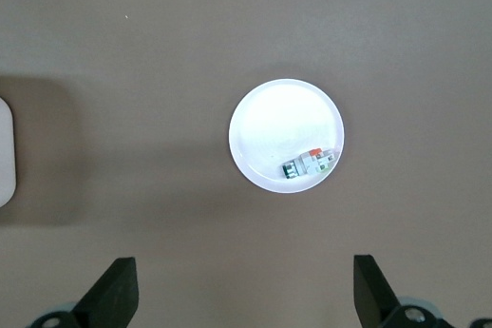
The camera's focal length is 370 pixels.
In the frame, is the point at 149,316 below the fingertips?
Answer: yes
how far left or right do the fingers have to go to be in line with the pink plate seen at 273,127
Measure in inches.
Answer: right by 0.8 in
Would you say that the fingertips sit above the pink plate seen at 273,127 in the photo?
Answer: no
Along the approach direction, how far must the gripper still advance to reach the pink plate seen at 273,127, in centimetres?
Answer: 44.2 cm
